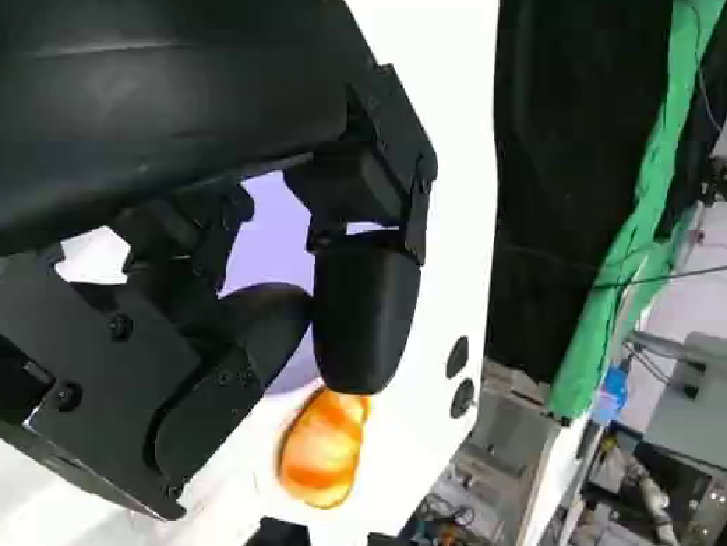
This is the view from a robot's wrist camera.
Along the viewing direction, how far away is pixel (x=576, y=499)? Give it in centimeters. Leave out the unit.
215.8
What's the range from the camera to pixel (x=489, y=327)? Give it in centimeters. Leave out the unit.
96.8
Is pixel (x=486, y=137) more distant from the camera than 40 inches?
no
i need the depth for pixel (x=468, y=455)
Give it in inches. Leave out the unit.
49.4
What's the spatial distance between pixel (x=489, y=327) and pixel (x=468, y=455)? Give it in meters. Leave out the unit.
0.433
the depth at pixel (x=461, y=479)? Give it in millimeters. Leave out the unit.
2286
